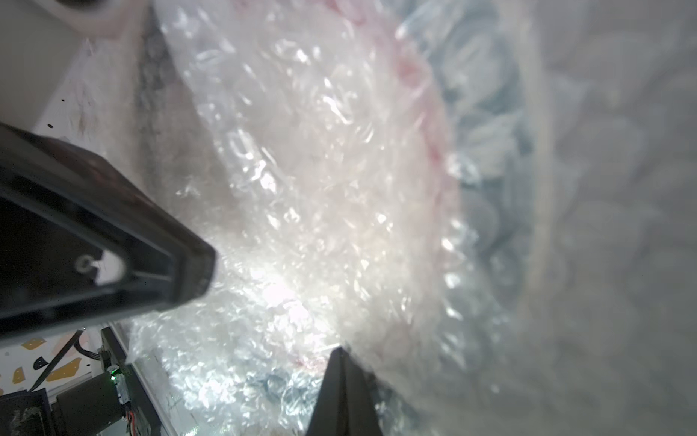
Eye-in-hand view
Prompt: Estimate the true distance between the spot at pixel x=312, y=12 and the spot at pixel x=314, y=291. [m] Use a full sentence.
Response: As the crow flies, the spot at pixel x=312, y=12 to the spot at pixel x=314, y=291 is 0.087 meters.

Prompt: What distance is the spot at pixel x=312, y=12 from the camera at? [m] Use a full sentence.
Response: The photo places the spot at pixel x=312, y=12 at a depth of 0.066 meters.

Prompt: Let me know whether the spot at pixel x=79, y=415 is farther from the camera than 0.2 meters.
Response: Yes

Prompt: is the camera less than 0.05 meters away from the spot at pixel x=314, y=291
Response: No

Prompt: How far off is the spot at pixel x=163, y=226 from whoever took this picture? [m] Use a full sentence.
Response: The spot at pixel x=163, y=226 sits 0.071 meters from the camera.

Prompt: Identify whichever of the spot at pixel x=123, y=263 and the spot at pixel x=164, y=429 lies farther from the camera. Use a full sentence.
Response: Comparing how far the spot at pixel x=123, y=263 and the spot at pixel x=164, y=429 are from the camera, the farther is the spot at pixel x=164, y=429.

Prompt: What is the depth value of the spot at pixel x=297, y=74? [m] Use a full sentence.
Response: Relative to the camera, the spot at pixel x=297, y=74 sits at a depth of 0.070 meters.

